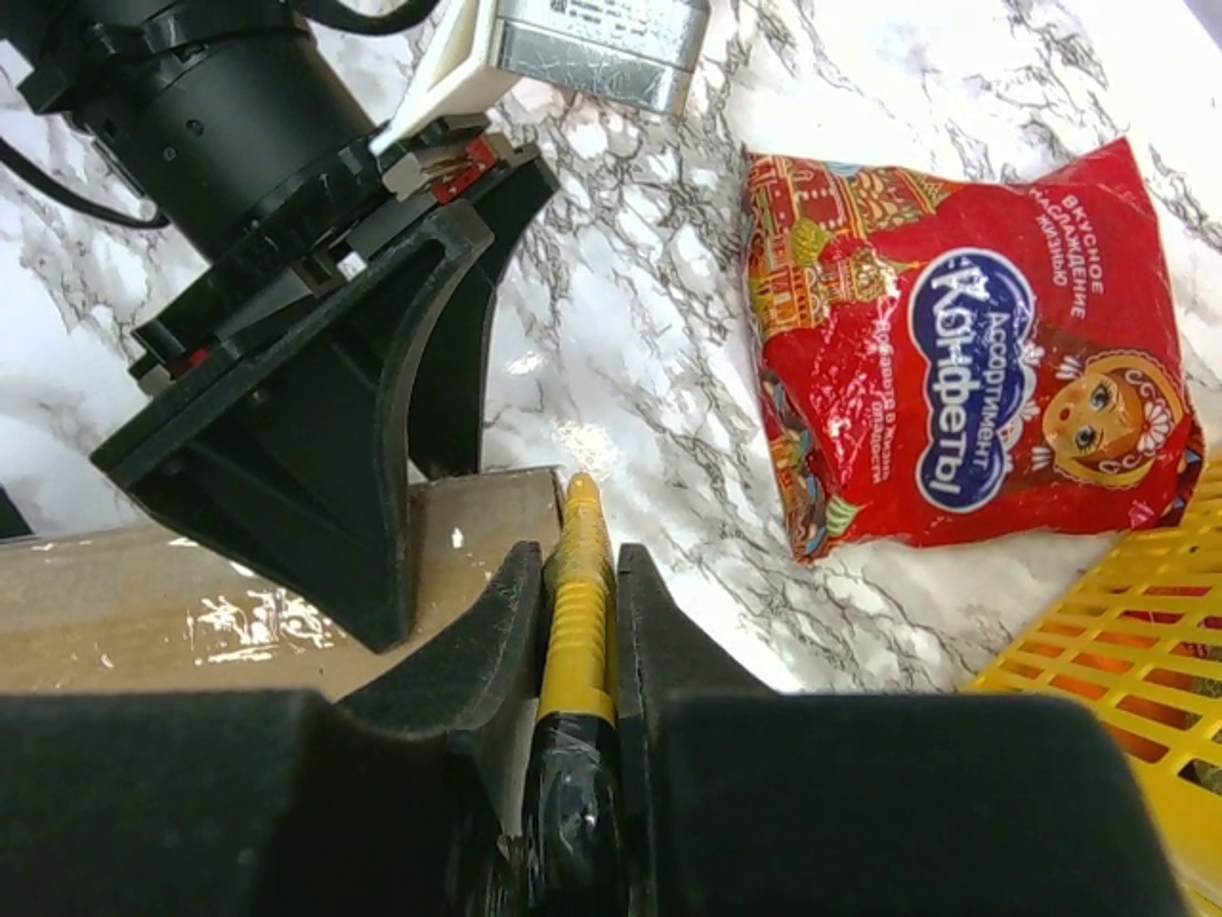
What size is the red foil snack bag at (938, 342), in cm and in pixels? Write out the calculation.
Physical span ≈ 20.5 cm
Edge pixels: (758, 359), (1173, 321)
Apparent span = √((1173 - 758)² + (359 - 321)²) = 417 px
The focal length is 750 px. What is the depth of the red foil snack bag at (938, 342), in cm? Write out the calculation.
Depth = focal length · physical span / apparent span = 750 · 20.5 / 417 = 36.9 cm
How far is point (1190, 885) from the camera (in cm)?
21.4
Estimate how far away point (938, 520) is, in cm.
37.7
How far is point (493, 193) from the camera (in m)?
0.233
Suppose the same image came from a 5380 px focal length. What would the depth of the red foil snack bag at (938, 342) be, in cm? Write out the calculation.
Depth = focal length · physical span / apparent span = 5380 · 20.5 / 417 = 264.5 cm
